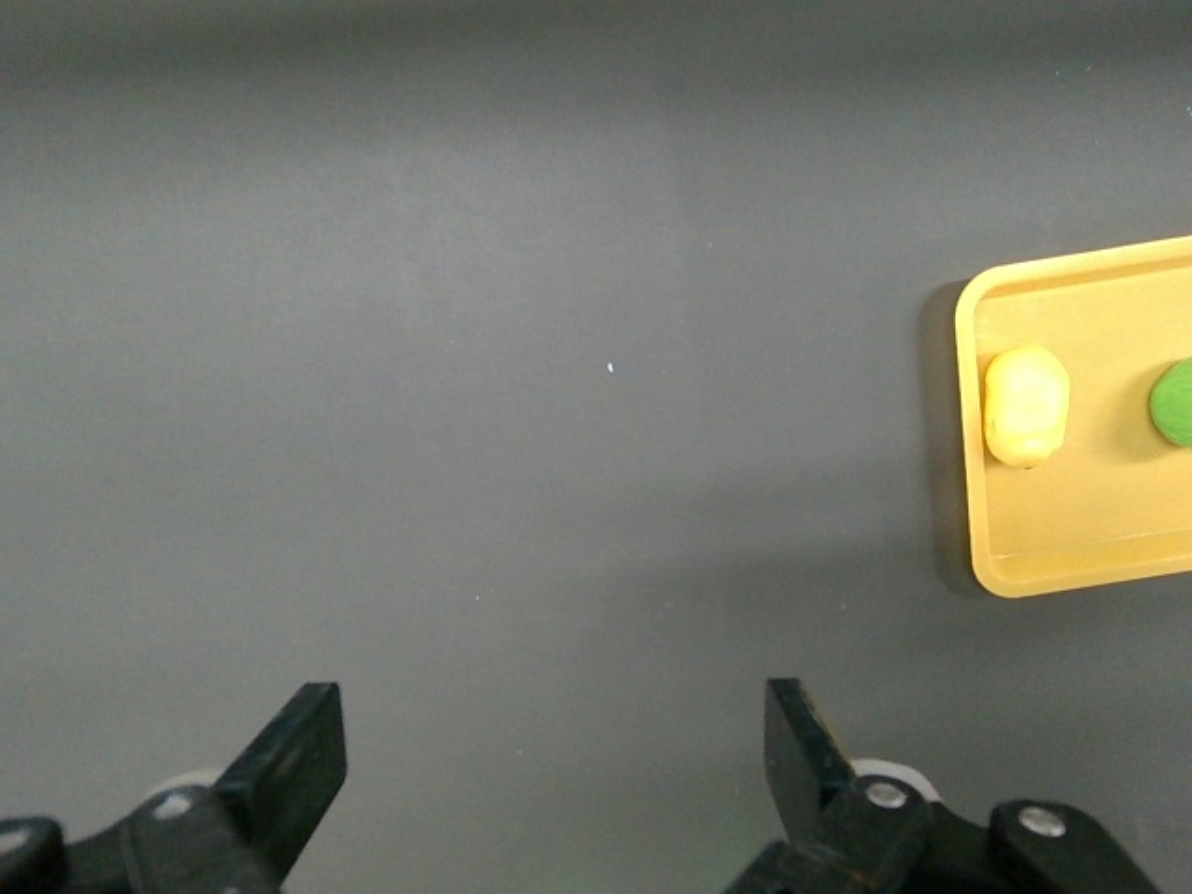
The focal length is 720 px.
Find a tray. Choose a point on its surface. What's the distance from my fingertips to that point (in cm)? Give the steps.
Where the fingertips would meet: at (556, 727), depth: about 16.4 cm
Tray: at (1094, 516), depth: about 59.2 cm
Forward = object depth - fingertip depth = 59.2 - 16.4 = 42.8 cm
Right of the fingertips: about 41.8 cm
Down from the fingertips: about -1.1 cm
Straight-line distance = sqrt(forward^2 + right^2 + down^2) = sqrt(42.8^2 + 41.8^2 + (-1.1)^2) = 59.8 cm
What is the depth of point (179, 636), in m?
0.60
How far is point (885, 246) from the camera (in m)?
0.56
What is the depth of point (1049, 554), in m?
0.60
